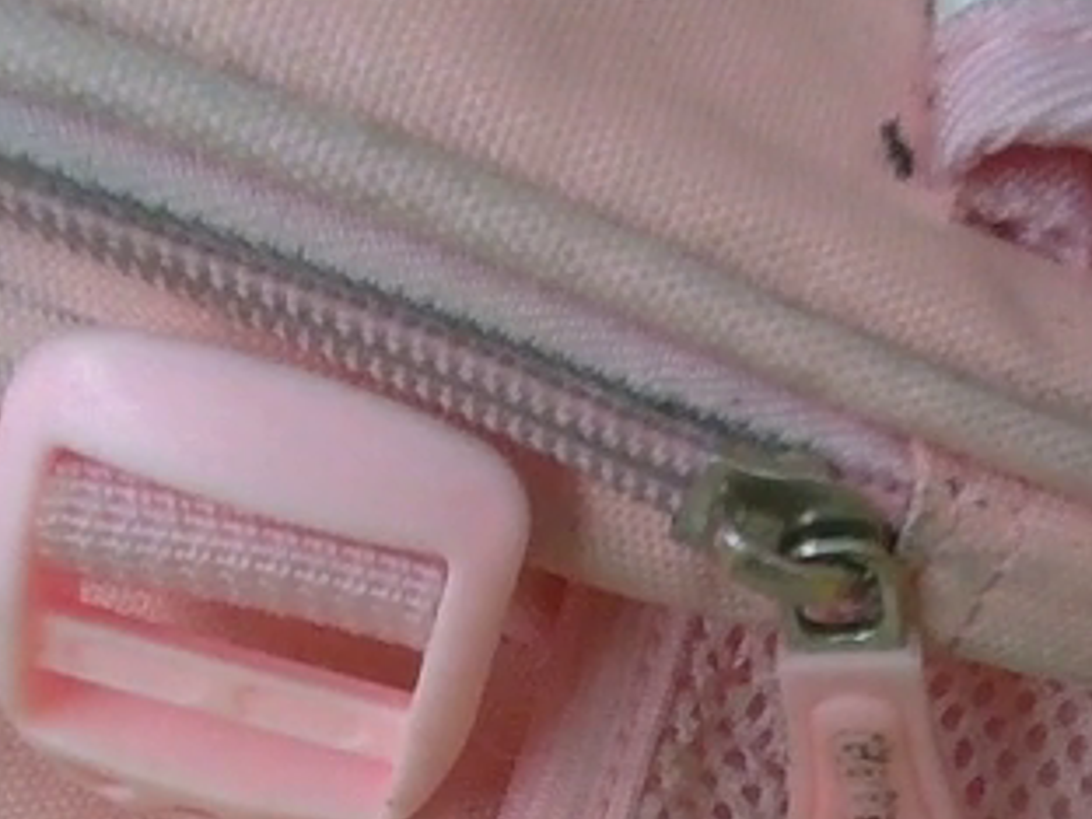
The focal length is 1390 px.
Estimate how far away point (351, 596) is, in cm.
8.7
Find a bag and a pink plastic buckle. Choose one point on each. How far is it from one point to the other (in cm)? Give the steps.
Bag: pixel (341, 215), depth ~ 8.4 cm
Pink plastic buckle: pixel (257, 740), depth ~ 9.0 cm
Offset across the image ~ 3.4 cm
Depth offset = 9.0 - 8.4 = 0.6 cm
Distance = sqrt(offset across the image**2 + depth offset**2) = sqrt(3.4**2 + 0.6**2) = 3.5 cm
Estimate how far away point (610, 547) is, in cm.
9.1
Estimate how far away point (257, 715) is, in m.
0.090
